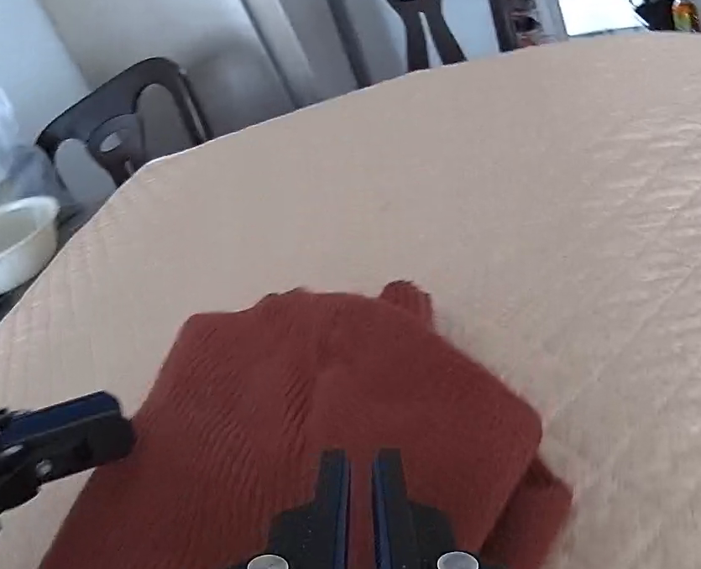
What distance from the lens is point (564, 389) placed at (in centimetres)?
18.8

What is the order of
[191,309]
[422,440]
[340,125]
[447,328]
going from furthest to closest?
[340,125], [191,309], [447,328], [422,440]

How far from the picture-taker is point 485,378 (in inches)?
6.75

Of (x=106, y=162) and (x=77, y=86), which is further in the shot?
(x=77, y=86)

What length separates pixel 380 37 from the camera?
1185mm

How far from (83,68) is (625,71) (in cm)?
132.7

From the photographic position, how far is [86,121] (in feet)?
2.97

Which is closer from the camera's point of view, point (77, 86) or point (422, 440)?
point (422, 440)

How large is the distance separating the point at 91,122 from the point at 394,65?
0.73 meters

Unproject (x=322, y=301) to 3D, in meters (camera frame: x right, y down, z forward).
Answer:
(-0.013, 0.008, 0.238)

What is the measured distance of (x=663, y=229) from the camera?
233 mm

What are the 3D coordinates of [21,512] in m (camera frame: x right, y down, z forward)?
(-0.207, 0.136, 0.251)

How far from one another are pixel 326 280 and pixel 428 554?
0.795ft

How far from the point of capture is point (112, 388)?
327mm

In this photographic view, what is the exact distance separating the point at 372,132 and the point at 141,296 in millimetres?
267

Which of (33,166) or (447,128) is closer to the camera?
(447,128)

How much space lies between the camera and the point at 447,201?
33.4 cm

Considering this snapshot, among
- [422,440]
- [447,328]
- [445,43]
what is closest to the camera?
[422,440]

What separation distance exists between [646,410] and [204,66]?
124.1 cm

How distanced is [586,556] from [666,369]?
0.270ft

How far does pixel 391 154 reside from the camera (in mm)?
434

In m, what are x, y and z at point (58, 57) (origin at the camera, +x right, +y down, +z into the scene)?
(-0.782, -0.633, 1.142)

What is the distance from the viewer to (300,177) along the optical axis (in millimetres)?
473
